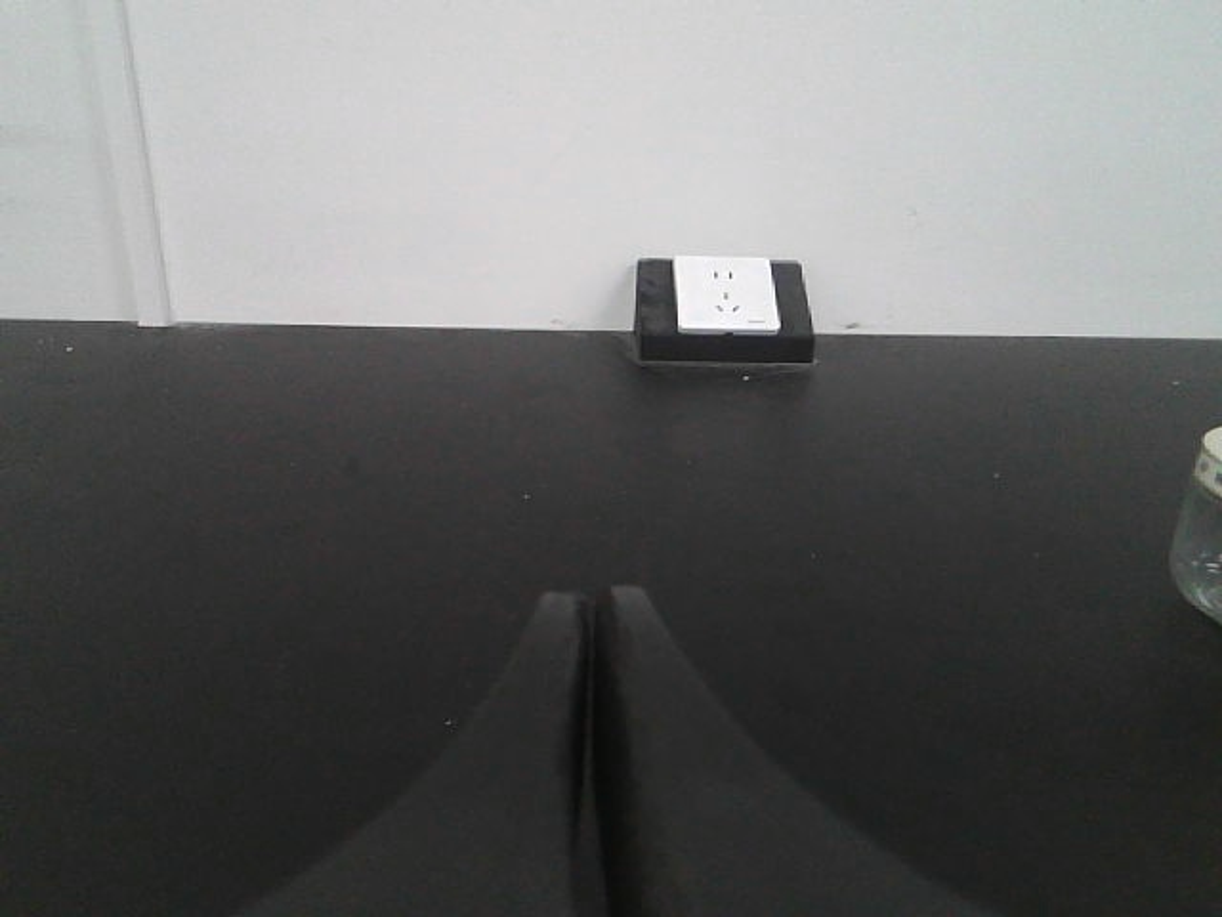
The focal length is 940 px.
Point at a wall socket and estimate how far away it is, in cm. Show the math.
Pixel: (722, 295)
Opposite edges: (676, 295), (774, 295)
Span in the image = 774 − 676 = 98 px
Actual span ≈ 8.4 cm
Depth = focal length × actual span / span in the image = 940 × 8.4 / 98 = 80.6 cm
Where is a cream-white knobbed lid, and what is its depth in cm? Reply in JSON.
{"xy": [1211, 444], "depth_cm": 43.3}
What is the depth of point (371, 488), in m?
0.563
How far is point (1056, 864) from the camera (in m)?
0.311
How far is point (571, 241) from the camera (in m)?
0.848
